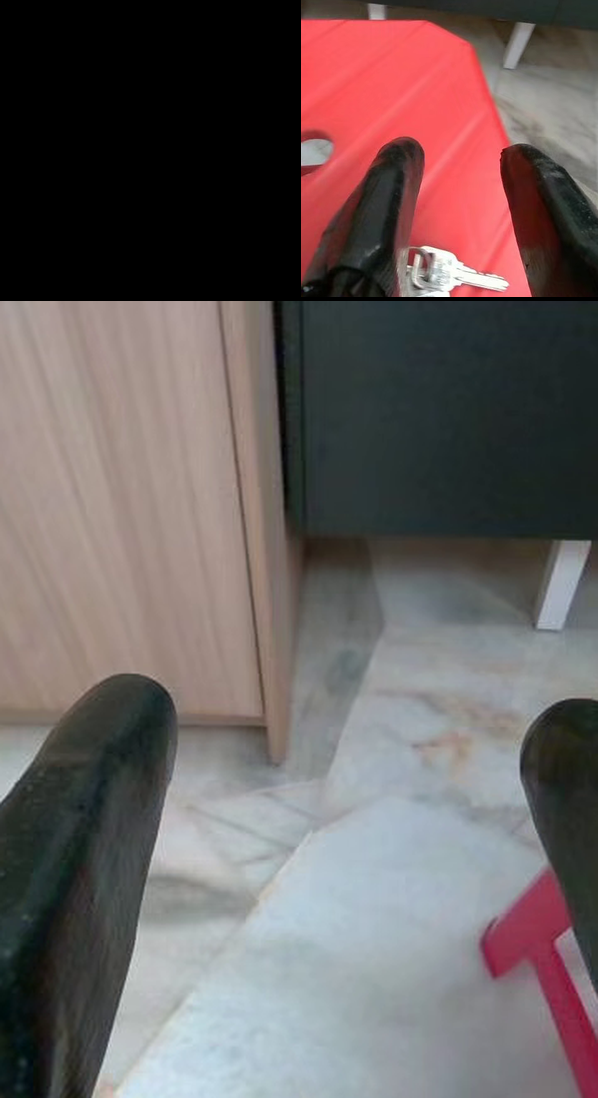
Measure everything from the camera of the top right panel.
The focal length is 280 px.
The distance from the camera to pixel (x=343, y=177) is 16 cm.
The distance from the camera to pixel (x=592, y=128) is 86 cm.
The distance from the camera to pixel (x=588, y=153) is 81 cm.
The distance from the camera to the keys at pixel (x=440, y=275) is 14 cm.
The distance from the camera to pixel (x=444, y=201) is 16 cm.
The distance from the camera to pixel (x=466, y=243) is 15 cm.
